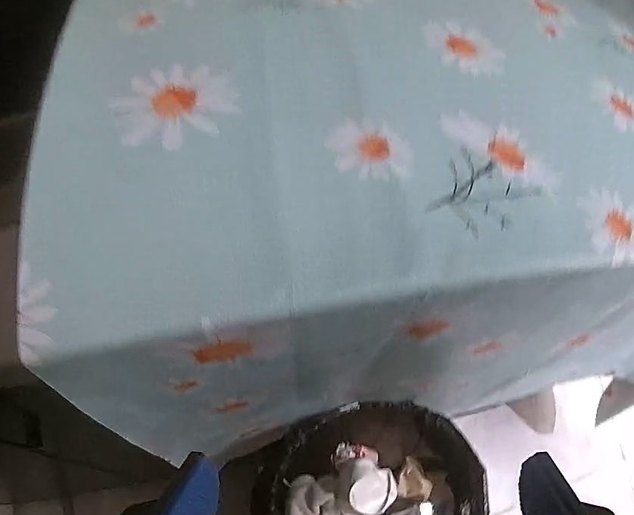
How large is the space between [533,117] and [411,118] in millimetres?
84

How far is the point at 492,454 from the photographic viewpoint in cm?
99.7

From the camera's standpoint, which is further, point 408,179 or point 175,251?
point 408,179

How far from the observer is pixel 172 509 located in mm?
83

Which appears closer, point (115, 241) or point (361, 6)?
point (115, 241)

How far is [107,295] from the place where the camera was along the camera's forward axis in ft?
0.56

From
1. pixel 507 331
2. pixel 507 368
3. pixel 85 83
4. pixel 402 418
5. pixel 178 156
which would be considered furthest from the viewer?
pixel 402 418

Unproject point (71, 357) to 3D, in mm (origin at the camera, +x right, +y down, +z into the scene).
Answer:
(-95, 34, 159)

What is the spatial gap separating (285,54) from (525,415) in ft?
3.59

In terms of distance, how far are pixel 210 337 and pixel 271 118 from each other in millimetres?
110

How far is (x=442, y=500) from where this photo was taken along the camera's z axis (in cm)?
48.2

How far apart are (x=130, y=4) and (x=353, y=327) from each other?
0.26m

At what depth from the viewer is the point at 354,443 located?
0.54 metres

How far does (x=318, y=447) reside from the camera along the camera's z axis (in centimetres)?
49.4

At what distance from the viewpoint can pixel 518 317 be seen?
0.26 metres

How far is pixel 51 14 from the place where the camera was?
37.0cm

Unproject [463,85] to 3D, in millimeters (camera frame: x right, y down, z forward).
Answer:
(84, -106, 259)

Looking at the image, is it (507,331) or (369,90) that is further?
(507,331)

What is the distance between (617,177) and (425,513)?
41.6 cm

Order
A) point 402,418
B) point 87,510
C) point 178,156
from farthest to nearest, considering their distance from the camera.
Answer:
point 87,510 > point 402,418 > point 178,156

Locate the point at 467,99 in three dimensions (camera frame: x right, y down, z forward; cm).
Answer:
(8.4, -9.5, 25.3)

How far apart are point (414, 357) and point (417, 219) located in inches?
4.66

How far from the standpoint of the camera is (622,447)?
1.03m
